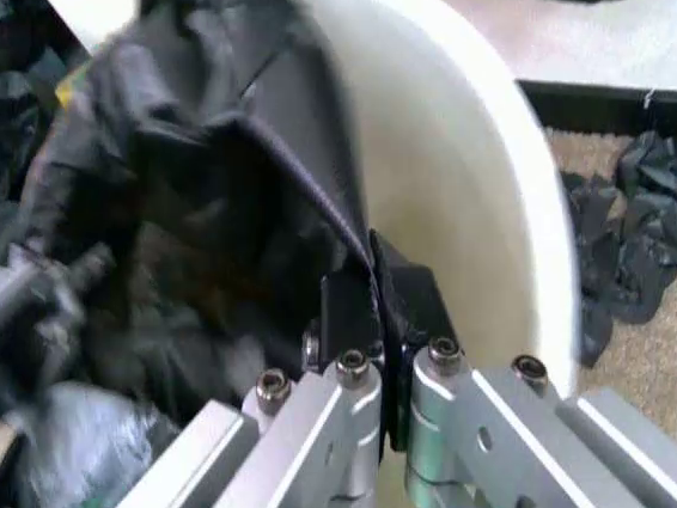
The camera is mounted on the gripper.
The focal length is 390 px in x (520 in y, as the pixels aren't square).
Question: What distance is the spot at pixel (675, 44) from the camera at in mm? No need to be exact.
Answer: 364

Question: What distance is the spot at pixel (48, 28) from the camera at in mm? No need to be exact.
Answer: 609

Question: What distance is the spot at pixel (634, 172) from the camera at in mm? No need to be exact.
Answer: 431

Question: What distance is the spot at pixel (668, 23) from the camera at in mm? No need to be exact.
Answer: 351

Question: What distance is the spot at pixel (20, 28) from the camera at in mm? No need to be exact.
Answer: 579

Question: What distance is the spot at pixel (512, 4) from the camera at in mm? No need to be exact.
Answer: 384

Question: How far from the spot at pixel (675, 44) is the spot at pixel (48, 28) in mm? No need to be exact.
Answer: 832

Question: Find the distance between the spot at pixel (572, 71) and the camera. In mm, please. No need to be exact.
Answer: 419

